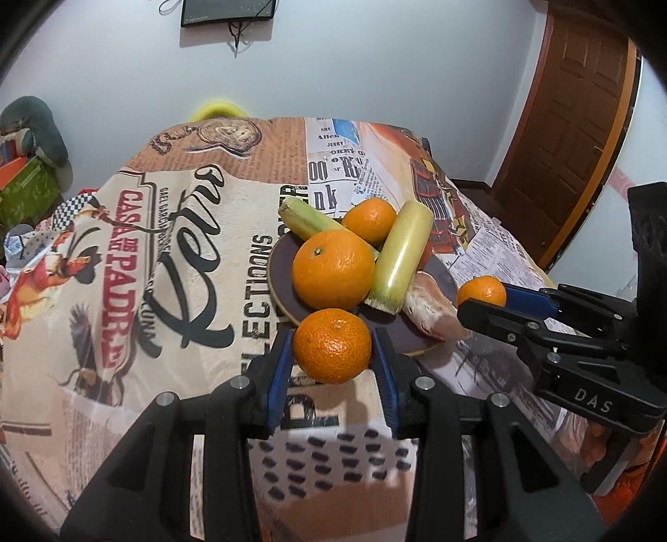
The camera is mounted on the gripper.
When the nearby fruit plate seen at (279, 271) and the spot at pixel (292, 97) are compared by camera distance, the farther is the spot at pixel (292, 97).
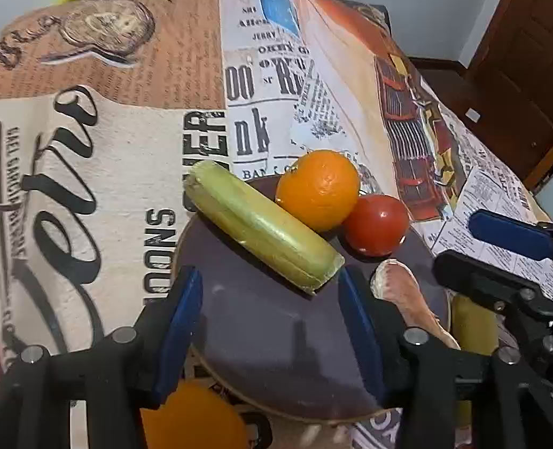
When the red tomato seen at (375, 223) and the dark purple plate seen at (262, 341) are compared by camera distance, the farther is the red tomato.
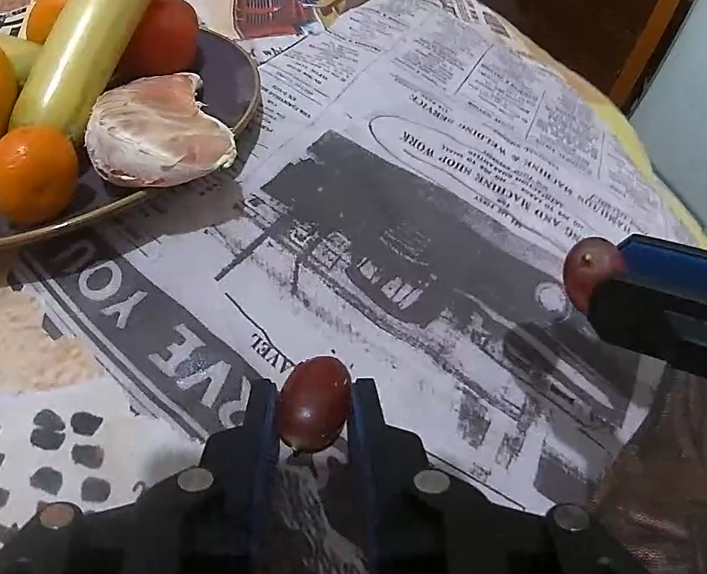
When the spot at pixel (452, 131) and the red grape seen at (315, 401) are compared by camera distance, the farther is the spot at pixel (452, 131).
